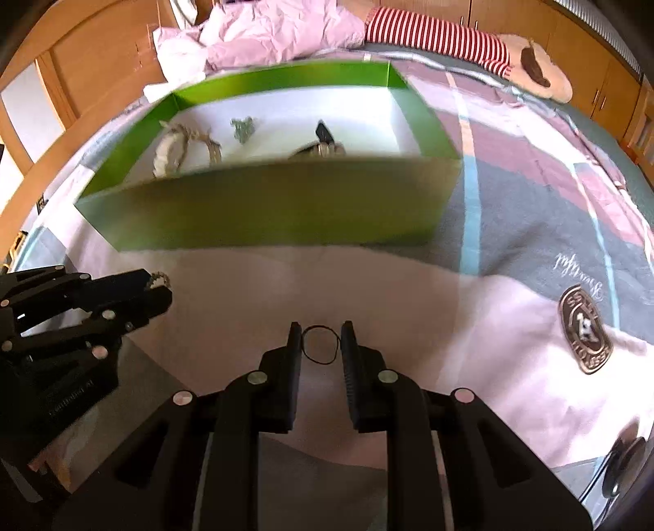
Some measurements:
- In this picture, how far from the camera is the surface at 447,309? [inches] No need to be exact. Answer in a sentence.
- The distance from the camera to the surface at 447,309 is 6 in.
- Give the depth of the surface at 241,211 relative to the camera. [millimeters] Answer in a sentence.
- The surface at 241,211 has a depth from the camera of 138 mm.
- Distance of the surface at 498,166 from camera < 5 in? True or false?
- false
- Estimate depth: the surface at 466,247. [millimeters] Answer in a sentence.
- From where the picture was taken, the surface at 466,247 is about 163 mm away.
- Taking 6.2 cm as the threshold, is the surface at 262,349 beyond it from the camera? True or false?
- true
